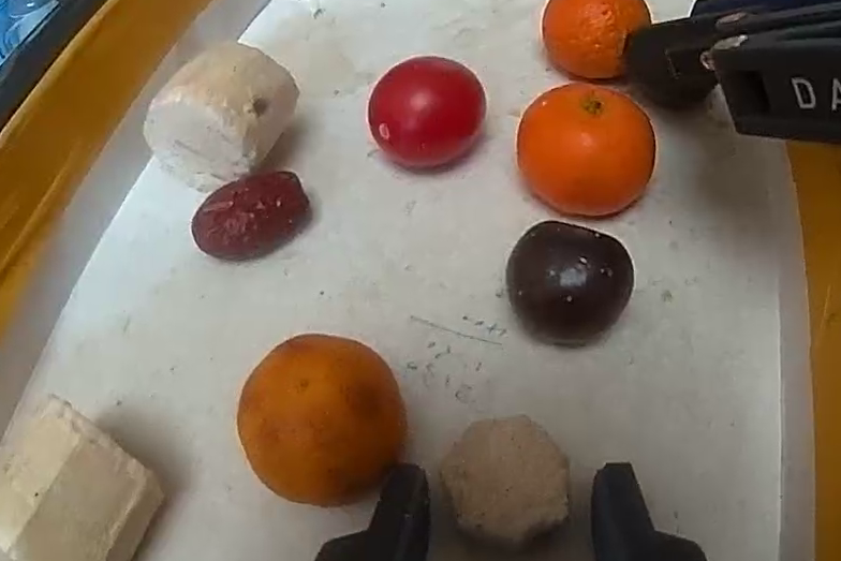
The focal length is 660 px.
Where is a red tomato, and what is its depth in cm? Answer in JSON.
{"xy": [430, 104], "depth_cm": 15.8}
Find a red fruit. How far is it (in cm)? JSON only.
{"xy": [251, 216], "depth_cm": 14.7}
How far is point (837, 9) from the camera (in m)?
0.104
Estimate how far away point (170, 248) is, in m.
0.154
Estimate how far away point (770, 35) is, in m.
0.106
